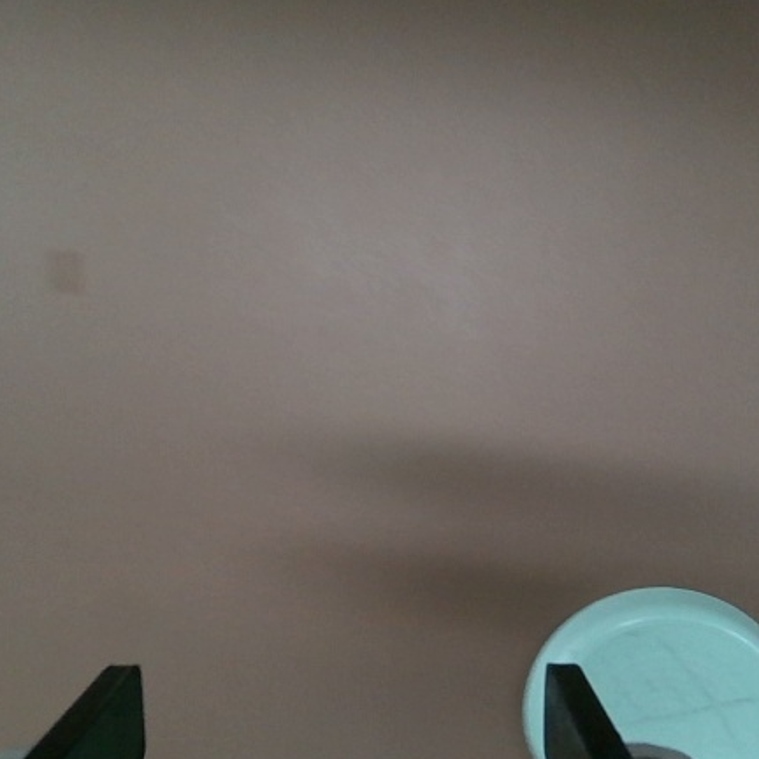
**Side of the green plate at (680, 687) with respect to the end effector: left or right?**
right

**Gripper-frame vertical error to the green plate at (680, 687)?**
12.9cm down

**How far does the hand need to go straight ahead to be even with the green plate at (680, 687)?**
25.4cm

